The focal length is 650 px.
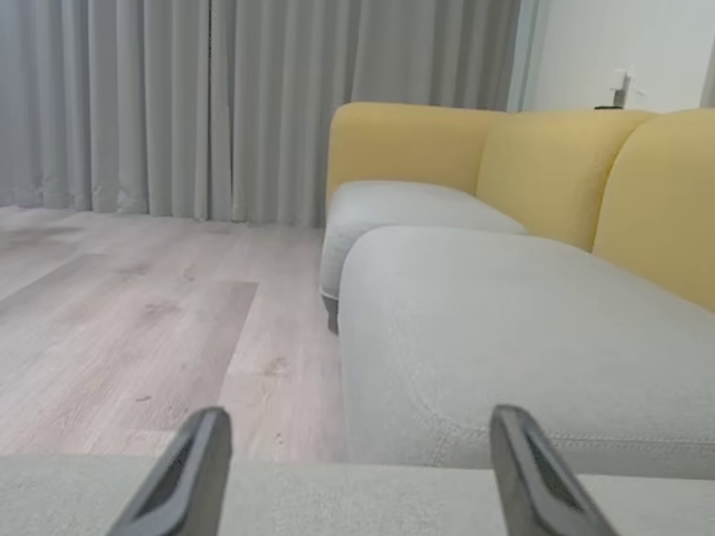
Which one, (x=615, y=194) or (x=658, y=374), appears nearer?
(x=658, y=374)

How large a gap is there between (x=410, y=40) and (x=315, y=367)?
2.446 metres

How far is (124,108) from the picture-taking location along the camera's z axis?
3.536 m

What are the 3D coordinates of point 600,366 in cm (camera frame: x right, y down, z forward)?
(25.6, 10.3, 67.7)

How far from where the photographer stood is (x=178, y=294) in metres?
2.150

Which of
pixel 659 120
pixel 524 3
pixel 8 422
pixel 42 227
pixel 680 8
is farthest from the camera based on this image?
pixel 524 3

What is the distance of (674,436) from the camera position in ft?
1.907

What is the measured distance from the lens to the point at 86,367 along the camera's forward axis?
4.845ft

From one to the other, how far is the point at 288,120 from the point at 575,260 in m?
2.522

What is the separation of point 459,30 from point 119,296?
2.364 m

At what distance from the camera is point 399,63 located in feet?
11.775

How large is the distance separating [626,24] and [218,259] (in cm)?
168.6

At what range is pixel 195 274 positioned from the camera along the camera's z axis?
2424 millimetres

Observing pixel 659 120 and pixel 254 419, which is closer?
pixel 254 419

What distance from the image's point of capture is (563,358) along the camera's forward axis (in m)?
0.692

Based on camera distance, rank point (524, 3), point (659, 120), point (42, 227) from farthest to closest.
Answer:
point (524, 3) > point (42, 227) > point (659, 120)

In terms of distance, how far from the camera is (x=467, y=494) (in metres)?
0.374

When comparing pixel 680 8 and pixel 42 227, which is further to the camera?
pixel 42 227

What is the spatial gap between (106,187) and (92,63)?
1.997ft

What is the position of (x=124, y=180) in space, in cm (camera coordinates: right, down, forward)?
(-124.0, -45.7, 359.8)

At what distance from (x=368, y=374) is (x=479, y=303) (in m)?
0.178

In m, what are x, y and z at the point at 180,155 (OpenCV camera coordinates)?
(-0.934, -0.585, 3.599)

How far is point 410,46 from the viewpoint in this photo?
3577 mm
